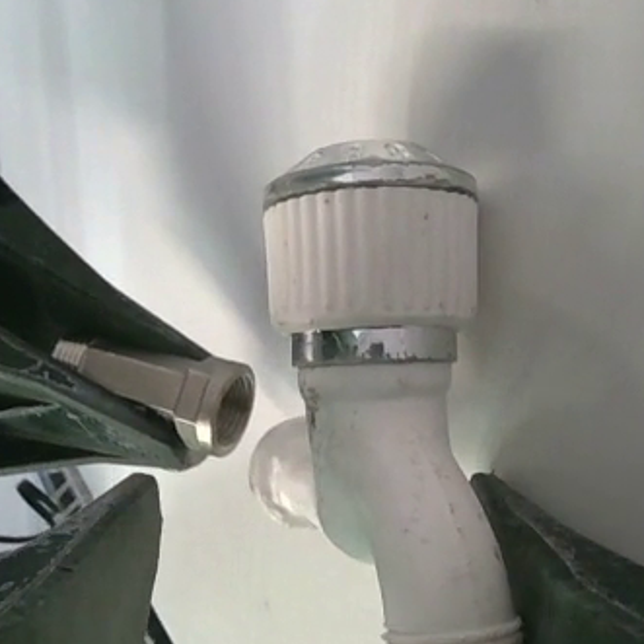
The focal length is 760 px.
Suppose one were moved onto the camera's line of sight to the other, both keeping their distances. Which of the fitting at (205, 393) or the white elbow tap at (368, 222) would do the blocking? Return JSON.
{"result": "the white elbow tap"}

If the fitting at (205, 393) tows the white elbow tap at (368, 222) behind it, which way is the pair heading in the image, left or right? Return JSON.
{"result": "left"}

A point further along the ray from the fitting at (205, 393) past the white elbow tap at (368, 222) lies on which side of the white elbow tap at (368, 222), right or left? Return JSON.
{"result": "right"}

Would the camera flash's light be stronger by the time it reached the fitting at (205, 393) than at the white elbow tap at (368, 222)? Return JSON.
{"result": "no"}

